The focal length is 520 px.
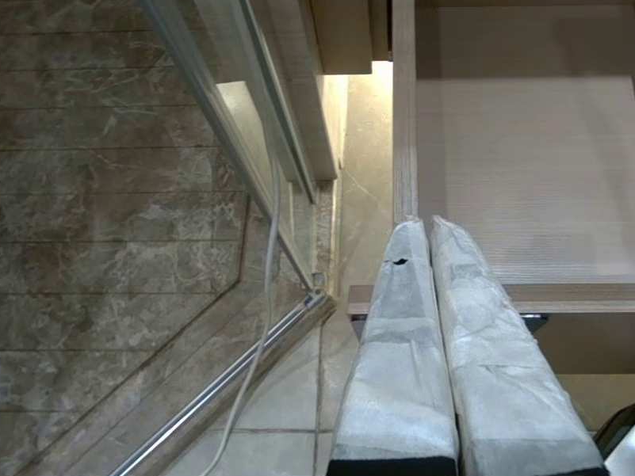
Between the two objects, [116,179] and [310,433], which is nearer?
[310,433]

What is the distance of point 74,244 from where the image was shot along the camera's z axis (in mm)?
792

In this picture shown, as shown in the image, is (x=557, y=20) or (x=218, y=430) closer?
(x=557, y=20)

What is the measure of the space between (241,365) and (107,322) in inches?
8.03

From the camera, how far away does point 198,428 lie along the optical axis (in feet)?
2.178

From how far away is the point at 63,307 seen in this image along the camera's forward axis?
0.752 meters

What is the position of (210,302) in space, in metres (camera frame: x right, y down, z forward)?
(-0.147, 0.091, 0.732)

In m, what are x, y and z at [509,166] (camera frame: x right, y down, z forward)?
(0.188, -0.070, 0.492)

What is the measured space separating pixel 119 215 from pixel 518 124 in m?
0.584

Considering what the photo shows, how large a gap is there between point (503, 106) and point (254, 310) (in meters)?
0.414

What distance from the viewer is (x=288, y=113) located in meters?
0.566

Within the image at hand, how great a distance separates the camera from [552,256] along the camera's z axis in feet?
1.484

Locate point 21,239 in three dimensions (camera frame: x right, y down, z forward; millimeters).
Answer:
(-429, 4, 806)

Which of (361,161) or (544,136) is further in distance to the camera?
(361,161)

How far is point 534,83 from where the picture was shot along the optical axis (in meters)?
0.521

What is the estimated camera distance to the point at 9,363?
2.390ft

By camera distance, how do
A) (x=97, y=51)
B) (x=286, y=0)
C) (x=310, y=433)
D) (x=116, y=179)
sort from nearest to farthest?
(x=286, y=0), (x=310, y=433), (x=116, y=179), (x=97, y=51)

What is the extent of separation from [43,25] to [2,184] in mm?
313

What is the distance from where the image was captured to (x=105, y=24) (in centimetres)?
95.6

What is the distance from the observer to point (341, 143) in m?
0.809

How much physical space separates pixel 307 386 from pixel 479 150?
0.381 m

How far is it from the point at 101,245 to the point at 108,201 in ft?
0.237

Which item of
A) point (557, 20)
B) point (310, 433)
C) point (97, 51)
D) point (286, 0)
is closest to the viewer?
point (286, 0)
